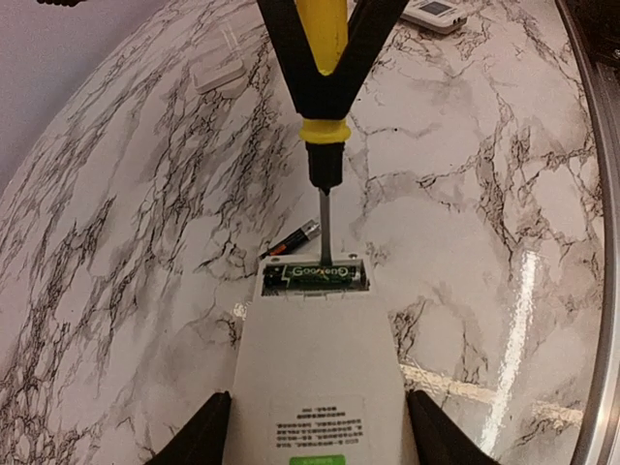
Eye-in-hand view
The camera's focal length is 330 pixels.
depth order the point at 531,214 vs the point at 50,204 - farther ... the point at 50,204
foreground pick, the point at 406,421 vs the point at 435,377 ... the point at 406,421
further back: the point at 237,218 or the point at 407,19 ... the point at 407,19
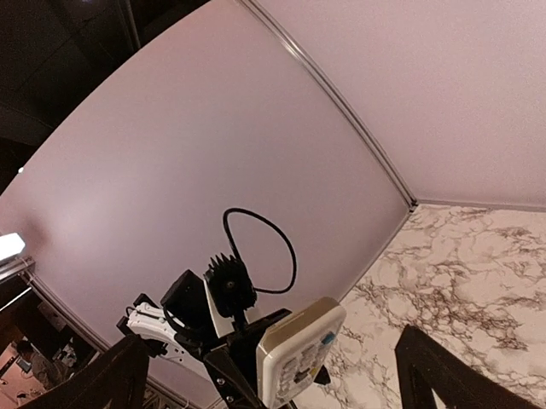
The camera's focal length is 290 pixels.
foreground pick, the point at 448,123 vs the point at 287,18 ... the point at 448,123
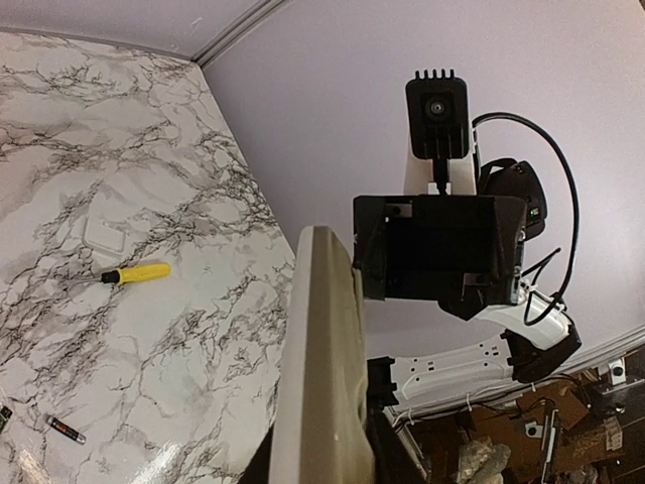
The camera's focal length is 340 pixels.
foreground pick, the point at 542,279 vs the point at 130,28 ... the point at 130,28
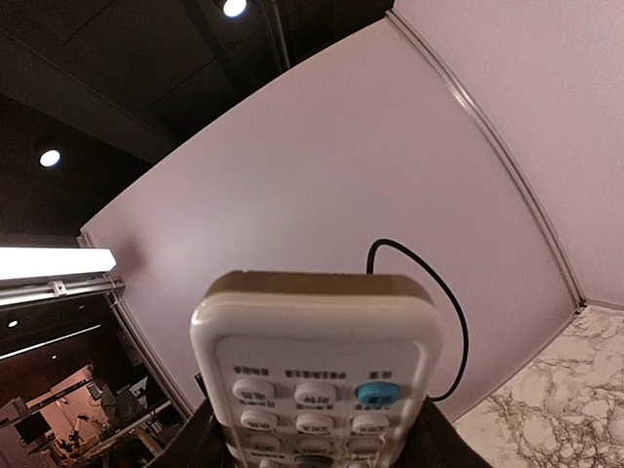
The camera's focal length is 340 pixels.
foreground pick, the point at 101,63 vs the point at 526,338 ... the point at 526,338
